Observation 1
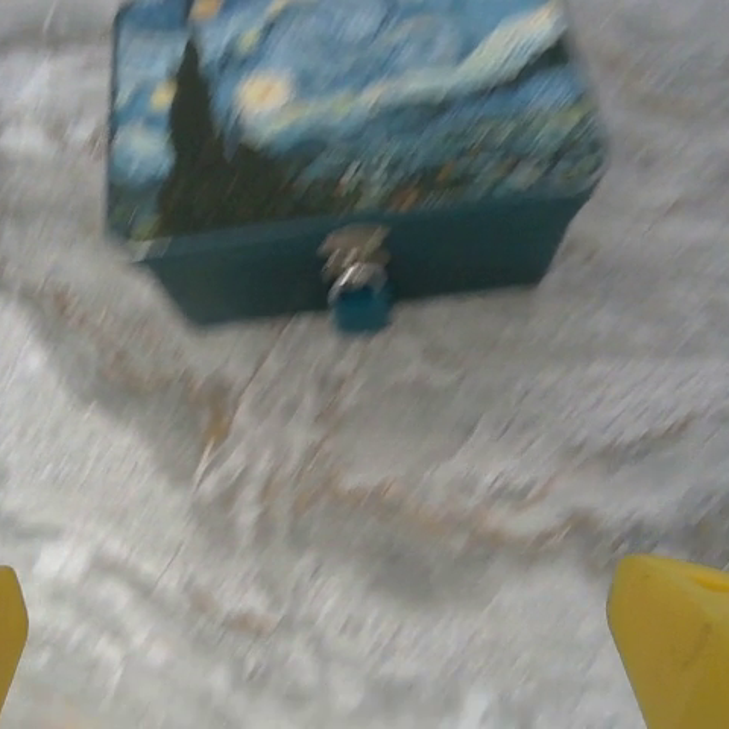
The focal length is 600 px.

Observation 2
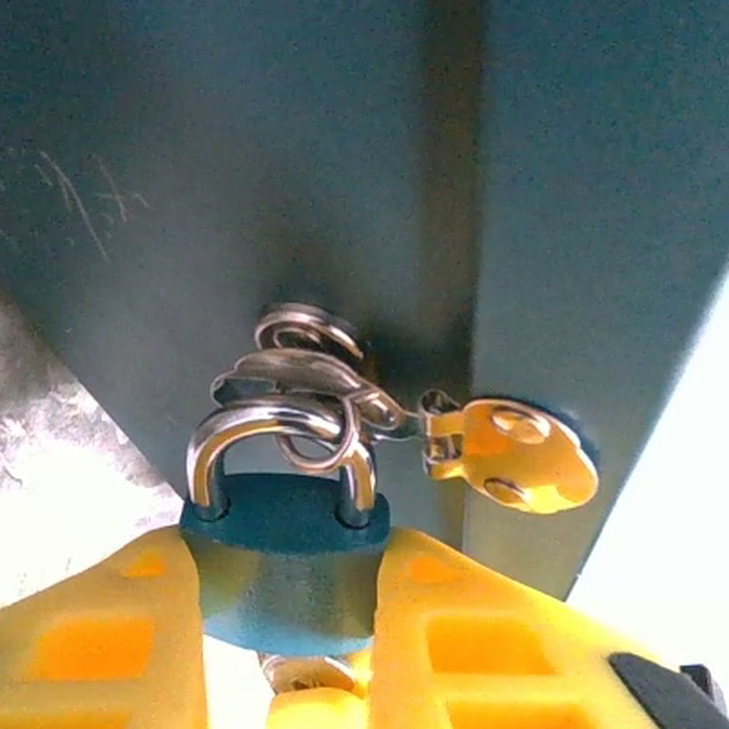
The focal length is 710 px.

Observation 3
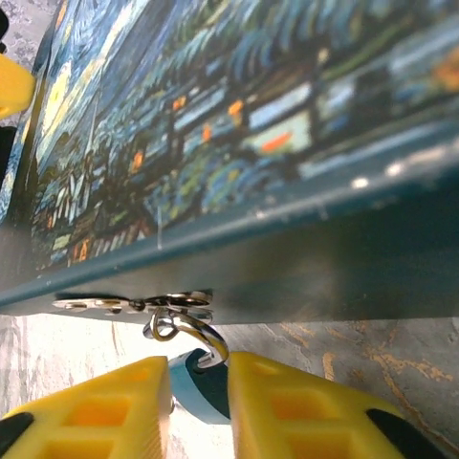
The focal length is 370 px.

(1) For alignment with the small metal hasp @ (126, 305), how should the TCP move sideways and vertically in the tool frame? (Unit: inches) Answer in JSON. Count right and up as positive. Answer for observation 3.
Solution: {"right_in": -0.7, "up_in": 0.8}
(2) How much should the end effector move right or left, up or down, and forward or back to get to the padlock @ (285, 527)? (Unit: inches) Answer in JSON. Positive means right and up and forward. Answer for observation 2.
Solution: {"right_in": 0.0, "up_in": 0.5, "forward_in": -0.2}
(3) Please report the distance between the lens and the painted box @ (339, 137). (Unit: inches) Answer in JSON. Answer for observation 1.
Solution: {"result_in": 8.1}
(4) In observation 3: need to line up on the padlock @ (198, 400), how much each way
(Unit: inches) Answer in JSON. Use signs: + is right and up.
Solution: {"right_in": 0.0, "up_in": -0.6}
